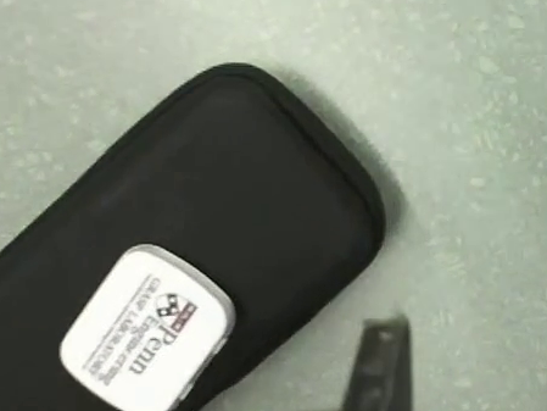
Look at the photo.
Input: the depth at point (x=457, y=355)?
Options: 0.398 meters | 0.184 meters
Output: 0.398 meters
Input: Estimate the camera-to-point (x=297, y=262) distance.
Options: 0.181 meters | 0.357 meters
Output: 0.357 meters
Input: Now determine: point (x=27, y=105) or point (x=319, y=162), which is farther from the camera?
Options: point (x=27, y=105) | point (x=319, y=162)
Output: point (x=27, y=105)
